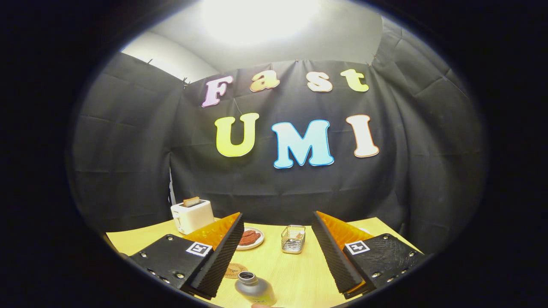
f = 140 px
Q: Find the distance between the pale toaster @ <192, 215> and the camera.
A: Approximately 48.1 cm.
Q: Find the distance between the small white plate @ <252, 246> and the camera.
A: Approximately 39.6 cm.
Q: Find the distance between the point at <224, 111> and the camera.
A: Approximately 88.0 cm.
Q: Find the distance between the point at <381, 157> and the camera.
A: Approximately 63.1 cm.
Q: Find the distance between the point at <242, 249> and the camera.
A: Approximately 38.5 cm.
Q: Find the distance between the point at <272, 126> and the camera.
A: Approximately 79.8 cm.
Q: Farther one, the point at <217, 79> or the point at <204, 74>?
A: The point at <204, 74>.
